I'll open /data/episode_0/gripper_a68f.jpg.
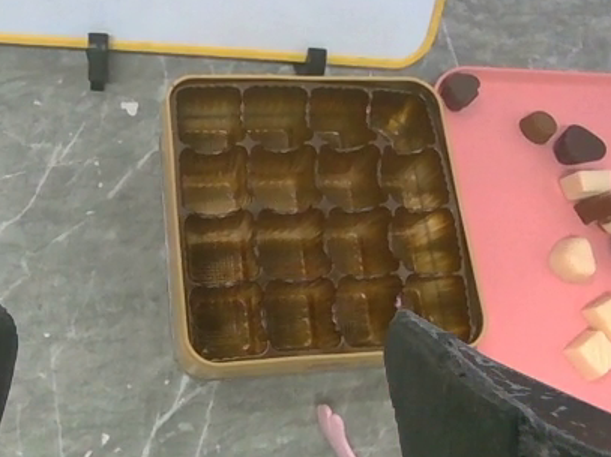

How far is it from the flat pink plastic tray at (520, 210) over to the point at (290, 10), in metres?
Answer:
I'd say 0.221 meters.
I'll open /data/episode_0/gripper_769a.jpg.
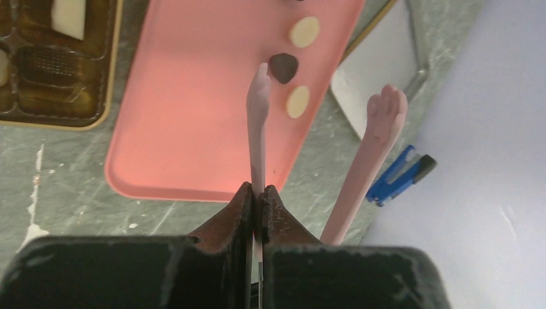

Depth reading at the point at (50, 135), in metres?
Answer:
It's roughly 0.220 meters from the lens.
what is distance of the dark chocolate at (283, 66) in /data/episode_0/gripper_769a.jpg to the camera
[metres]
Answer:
Approximately 0.298 meters.
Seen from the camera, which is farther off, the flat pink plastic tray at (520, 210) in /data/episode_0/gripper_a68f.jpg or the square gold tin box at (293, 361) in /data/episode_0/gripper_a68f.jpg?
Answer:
The flat pink plastic tray lies farther out.
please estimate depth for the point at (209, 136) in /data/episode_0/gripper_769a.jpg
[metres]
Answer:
Close to 0.301 meters.
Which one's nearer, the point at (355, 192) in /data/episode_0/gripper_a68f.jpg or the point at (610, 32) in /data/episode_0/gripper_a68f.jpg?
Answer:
Should be the point at (355, 192) in /data/episode_0/gripper_a68f.jpg.
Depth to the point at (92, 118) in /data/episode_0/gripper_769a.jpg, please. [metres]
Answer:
I'd estimate 0.190 meters.
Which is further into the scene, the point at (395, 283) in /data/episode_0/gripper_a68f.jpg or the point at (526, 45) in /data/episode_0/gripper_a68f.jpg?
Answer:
The point at (526, 45) in /data/episode_0/gripper_a68f.jpg is more distant.
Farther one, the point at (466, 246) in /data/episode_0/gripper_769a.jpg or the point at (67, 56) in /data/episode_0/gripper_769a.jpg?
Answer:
It would be the point at (466, 246) in /data/episode_0/gripper_769a.jpg.
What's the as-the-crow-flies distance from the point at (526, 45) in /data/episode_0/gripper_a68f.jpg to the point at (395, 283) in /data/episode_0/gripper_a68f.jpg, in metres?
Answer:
Roughly 0.257 meters.
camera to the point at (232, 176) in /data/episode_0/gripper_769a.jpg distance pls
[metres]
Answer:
Roughly 0.344 meters from the viewpoint.
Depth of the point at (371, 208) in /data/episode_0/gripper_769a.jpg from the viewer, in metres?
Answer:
Estimated at 0.614 meters.
